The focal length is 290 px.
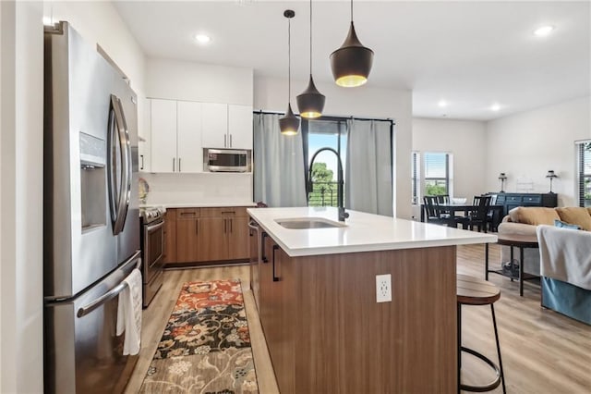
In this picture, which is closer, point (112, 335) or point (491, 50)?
point (112, 335)

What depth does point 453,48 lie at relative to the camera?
3.99 meters

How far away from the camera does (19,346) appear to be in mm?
950

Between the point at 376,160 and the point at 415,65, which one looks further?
the point at 376,160

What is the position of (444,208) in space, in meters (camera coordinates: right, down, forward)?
(3.12, 0.24, 6.10)

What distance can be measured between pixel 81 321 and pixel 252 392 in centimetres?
100

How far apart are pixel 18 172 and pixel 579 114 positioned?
8898 millimetres

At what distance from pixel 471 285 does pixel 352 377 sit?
2.91ft

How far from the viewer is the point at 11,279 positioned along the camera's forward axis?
3.05 ft

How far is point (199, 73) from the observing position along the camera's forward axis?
14.5 feet

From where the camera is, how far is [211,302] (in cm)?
295

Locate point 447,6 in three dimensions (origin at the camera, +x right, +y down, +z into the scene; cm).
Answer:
(158, -198, 303)

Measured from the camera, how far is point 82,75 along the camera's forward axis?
1.20m

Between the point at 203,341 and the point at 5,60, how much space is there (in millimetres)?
2003

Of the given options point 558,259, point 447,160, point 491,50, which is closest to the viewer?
point 558,259

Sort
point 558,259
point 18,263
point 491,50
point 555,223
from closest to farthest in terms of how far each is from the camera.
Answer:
point 18,263, point 558,259, point 555,223, point 491,50

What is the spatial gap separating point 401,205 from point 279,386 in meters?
4.80

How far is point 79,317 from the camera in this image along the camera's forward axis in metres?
1.14

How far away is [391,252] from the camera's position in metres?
1.37

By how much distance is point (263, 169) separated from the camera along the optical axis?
5.07m

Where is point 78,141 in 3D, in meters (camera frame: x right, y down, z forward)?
(-0.86, -0.22, 1.16)

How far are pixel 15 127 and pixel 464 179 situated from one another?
9345 mm
